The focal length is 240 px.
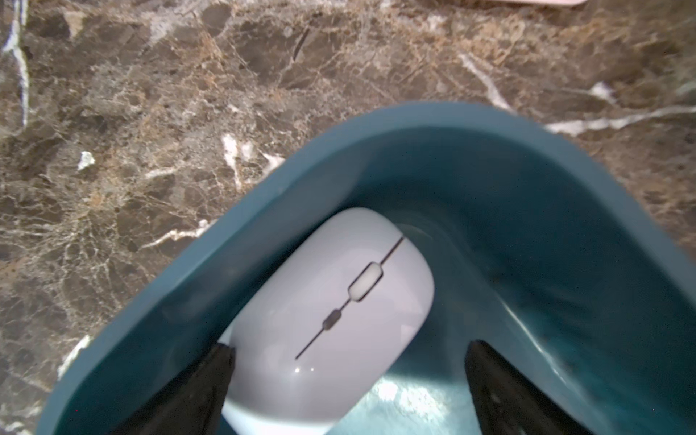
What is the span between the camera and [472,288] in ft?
0.374

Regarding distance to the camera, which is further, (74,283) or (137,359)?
(74,283)

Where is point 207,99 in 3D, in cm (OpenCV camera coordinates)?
(-7.4, -6.0, 13.1)

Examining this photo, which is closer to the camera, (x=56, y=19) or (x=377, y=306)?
(x=377, y=306)

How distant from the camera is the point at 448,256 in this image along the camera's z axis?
0.379 feet

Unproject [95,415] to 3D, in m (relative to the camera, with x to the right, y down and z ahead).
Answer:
(-0.071, 0.052, 0.069)

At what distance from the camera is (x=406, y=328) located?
0.097m

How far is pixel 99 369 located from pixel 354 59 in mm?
144

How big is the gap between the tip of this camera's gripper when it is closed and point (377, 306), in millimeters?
22

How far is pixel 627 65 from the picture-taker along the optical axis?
0.366 feet

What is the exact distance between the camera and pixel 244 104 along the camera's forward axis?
0.129m

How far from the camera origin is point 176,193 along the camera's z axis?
0.131m

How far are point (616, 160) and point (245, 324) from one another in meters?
0.176

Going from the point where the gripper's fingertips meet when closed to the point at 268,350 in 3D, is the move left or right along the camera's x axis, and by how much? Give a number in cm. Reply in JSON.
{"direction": "left", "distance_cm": 3.0}

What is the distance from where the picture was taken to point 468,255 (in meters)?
0.113

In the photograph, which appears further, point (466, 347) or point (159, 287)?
point (466, 347)

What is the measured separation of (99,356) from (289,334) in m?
0.053

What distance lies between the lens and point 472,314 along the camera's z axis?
0.114 meters

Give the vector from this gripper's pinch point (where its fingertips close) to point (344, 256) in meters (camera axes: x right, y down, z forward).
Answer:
(-0.001, -0.036, 0.003)

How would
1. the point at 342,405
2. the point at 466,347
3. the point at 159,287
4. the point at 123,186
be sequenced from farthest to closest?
the point at 123,186 → the point at 466,347 → the point at 342,405 → the point at 159,287

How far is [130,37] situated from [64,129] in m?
0.062

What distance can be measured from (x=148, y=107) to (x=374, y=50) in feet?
0.411

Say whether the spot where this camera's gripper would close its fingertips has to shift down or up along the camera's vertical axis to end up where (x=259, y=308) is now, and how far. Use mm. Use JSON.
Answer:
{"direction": "up", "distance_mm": 17}

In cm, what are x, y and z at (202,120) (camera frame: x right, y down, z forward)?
(-7.7, -4.9, 13.1)

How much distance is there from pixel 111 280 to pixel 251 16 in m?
0.153

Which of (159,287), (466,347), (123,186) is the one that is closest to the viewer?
(159,287)

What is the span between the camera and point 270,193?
0.195 feet
